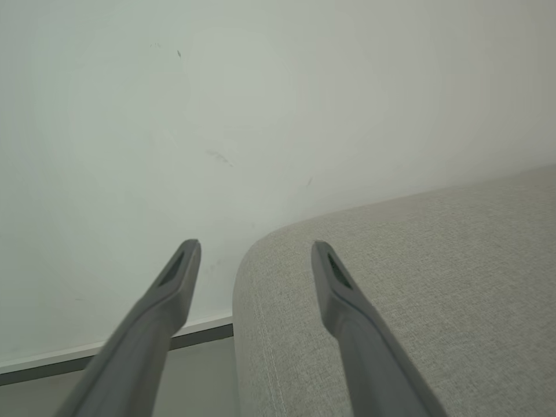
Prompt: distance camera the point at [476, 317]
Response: 20.7 cm.

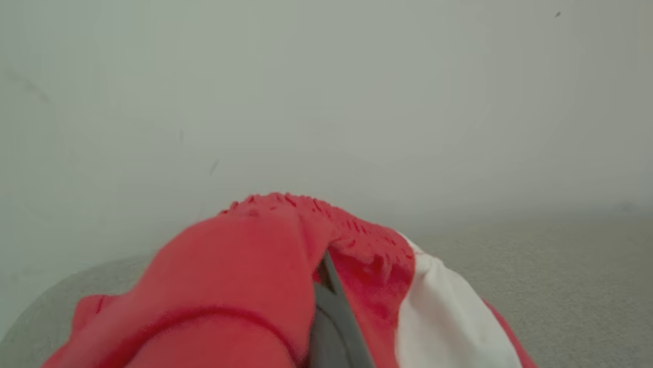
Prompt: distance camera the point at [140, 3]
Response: 29.6 cm.

